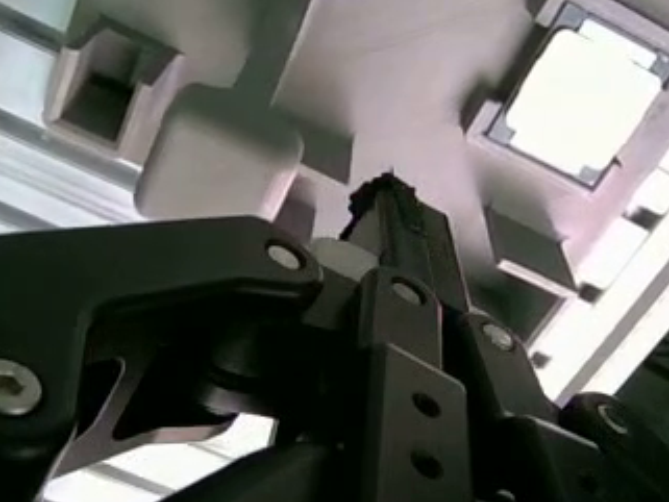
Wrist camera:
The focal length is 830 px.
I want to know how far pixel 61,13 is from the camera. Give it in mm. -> about 305 mm
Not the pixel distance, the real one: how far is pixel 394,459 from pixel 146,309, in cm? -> about 3 cm
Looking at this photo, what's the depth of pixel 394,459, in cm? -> about 8 cm
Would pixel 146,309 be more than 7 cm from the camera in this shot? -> yes
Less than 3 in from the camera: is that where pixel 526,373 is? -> no
